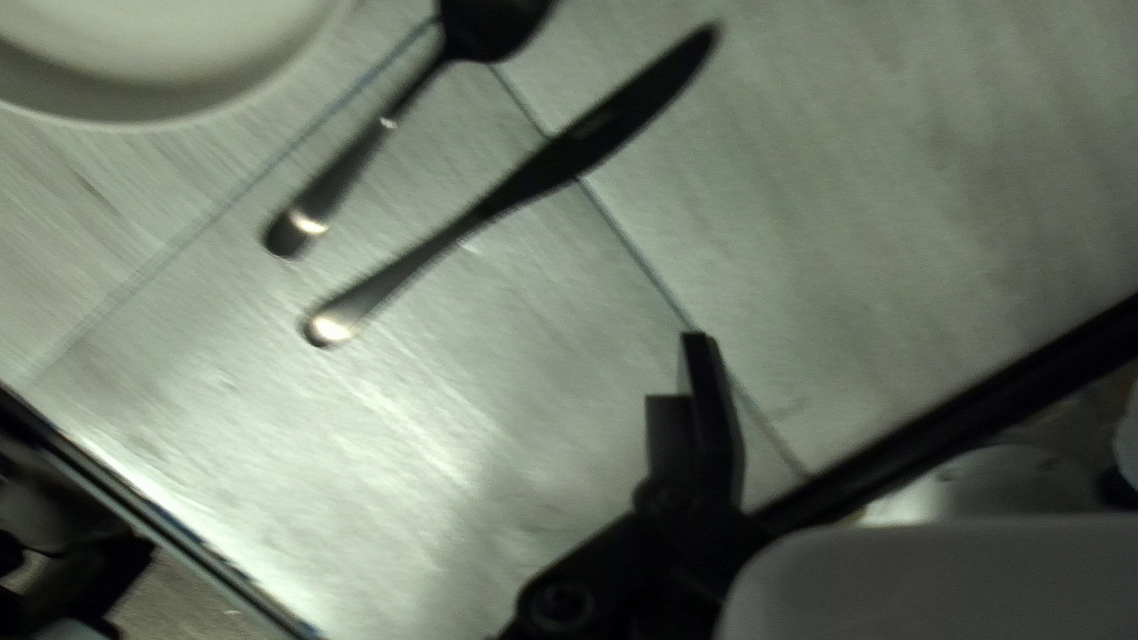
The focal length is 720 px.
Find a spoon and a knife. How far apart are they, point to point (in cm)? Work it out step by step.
Spoon: at (485, 46), depth ≈ 30.2 cm
Knife: at (606, 127), depth ≈ 32.3 cm
Gap in the image plane ≈ 5.7 cm
Depth gap = 32.3 − 30.2 = 2.1 cm
Total distance = √(gap in the image plane² + depth gap²) = √(5.7² + 2.1²) = 6.1 cm
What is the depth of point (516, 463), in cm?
40.5
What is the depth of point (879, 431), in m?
0.400
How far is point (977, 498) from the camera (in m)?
0.381
